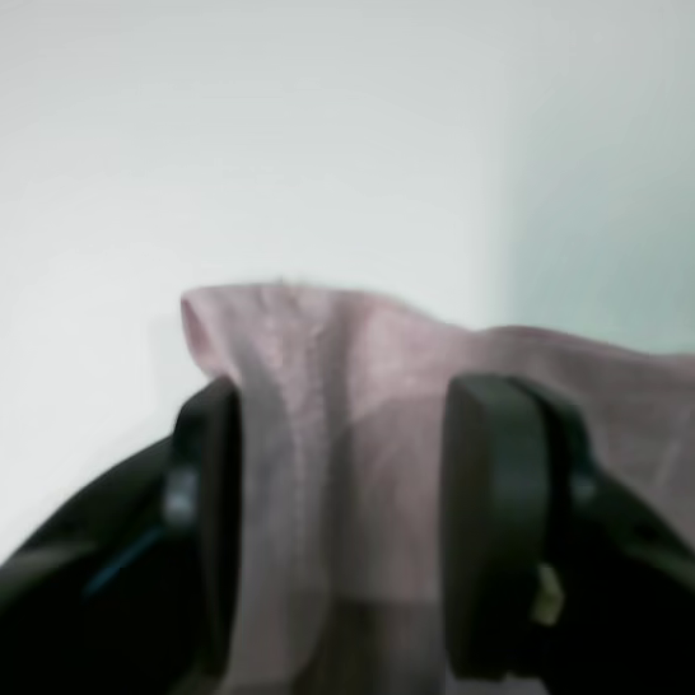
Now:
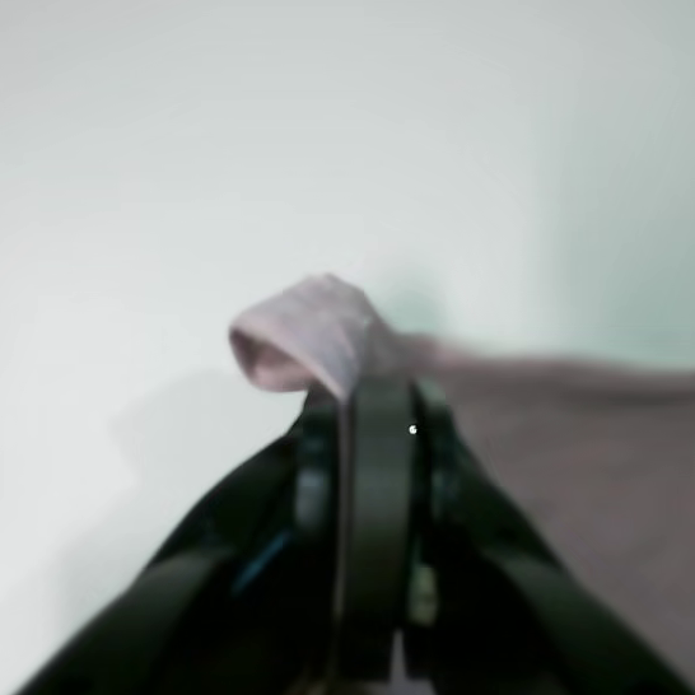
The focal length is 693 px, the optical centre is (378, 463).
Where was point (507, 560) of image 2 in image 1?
on the gripper
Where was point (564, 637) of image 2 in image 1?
on the gripper
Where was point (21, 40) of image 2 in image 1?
out of view
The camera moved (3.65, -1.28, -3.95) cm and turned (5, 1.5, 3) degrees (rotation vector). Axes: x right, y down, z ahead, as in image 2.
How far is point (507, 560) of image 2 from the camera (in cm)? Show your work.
In image 1: it moves with the camera, so can't triangulate
Estimated depth ≈ 8.0 cm
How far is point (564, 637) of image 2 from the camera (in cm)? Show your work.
In image 1: it moves with the camera, so can't triangulate
Estimated depth ≈ 6.8 cm
